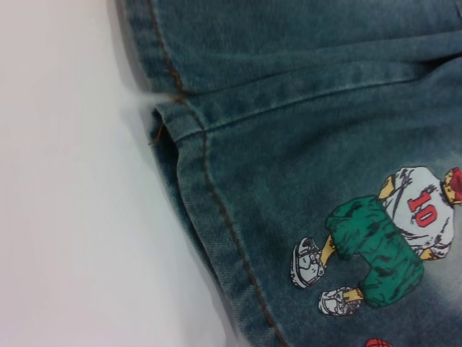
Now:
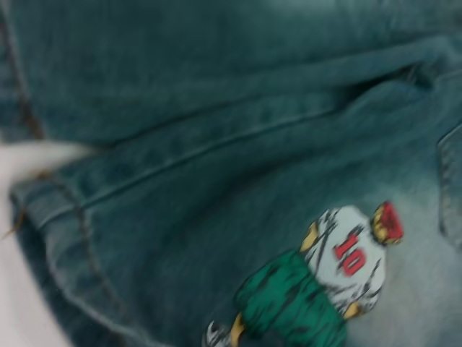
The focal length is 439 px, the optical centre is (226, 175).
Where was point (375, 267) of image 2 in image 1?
[445, 223]
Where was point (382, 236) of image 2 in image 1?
[450, 197]
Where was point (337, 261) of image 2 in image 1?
[411, 212]
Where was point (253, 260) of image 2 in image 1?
[339, 196]
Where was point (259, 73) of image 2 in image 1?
[346, 44]
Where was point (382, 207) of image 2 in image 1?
[451, 172]
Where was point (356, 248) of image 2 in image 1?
[428, 204]
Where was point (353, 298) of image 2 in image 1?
[426, 245]
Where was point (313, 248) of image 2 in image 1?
[390, 198]
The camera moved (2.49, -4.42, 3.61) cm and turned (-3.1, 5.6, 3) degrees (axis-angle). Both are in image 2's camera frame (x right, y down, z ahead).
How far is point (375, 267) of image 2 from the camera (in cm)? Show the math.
Match in image 1: (445, 223)
Lens distortion: small
Without the rotation = (445, 223) rotated by (3.1, -5.6, -3) degrees = (395, 188)
Disparity in y = 188 - 267 = -79 px
Pixels from centre = 188 - 175 = 13 px
Depth = (focal length · move down - pixels from centre · move ahead) / disparity = (439 · (-4.42) - 13 · 3.61) / (-79) = (-1940.38 - 46.93) / (-79) = -1987.31 / (-79) = 25.2 cm
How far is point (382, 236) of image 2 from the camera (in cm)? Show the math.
Match in image 1: (450, 197)
Lens distortion: small
Without the rotation = (450, 197) rotated by (3.1, -5.6, -3) degrees = (398, 163)
Disparity in y = 163 - 236 = -73 px
Pixels from centre = 163 - 175 = -12 px
Depth = (focal length · move down - pixels from centre · move ahead) / disparity = (439 · (-4.42) - (-12) · 3.61) / (-73) = (-1940.38 - (-43.32)) / (-73) = -1897.06 / (-73) = 26.0 cm
